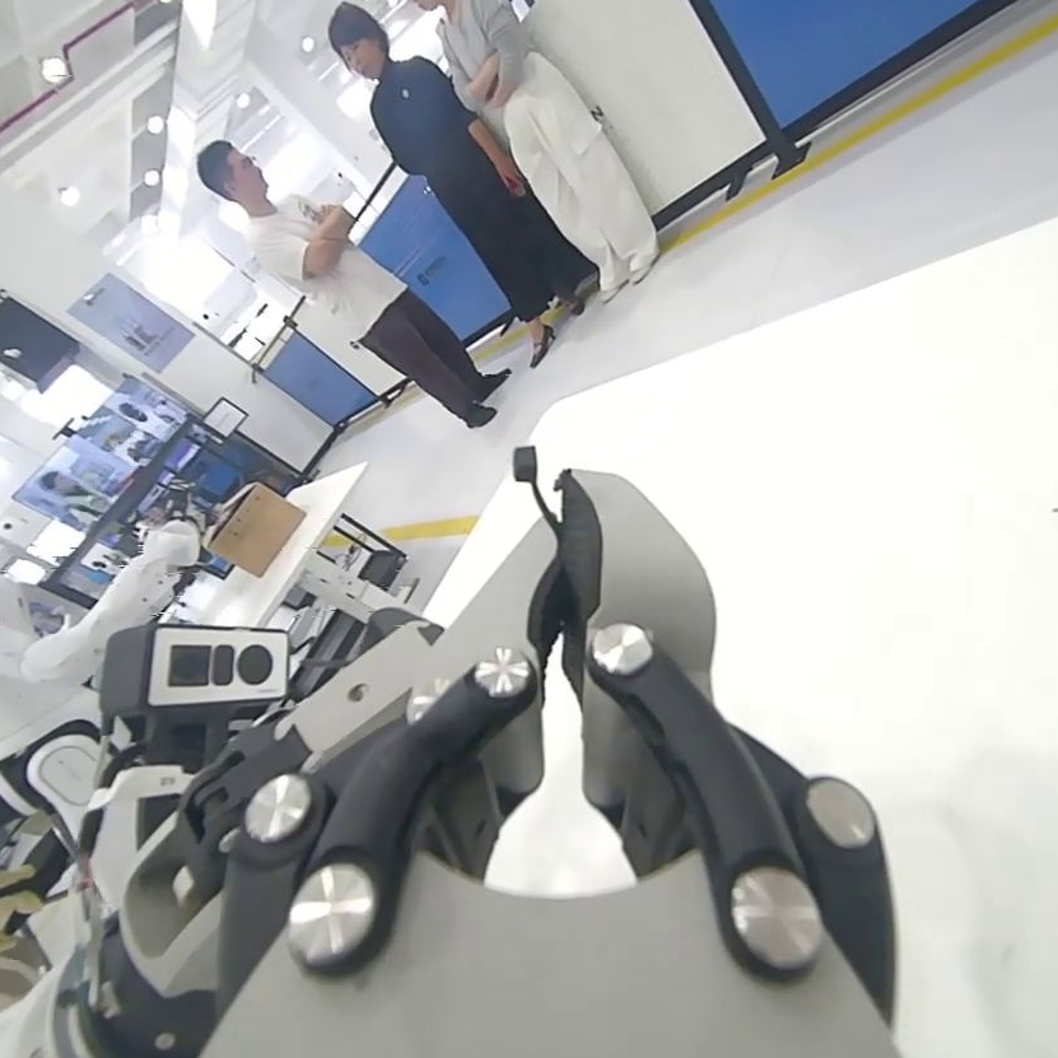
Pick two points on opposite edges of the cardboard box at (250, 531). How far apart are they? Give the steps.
True span ≈ 22.1 cm
Endpoints: (231, 561), (276, 492)
Span in the image = √((276 - 231)² + (561 - 492)²) = 82 px
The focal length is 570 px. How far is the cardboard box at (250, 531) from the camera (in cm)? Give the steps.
Distance from the camera = focal length × true span / span in the image = 570 × 22.1 / 82 = 153.6 cm
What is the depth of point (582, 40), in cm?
213.8
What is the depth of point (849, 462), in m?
0.351
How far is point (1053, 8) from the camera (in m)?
1.649
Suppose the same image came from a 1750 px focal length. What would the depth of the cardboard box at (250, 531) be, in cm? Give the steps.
Distance from the camera = focal length × true span / span in the image = 1750 × 22.1 / 82 = 471.6 cm
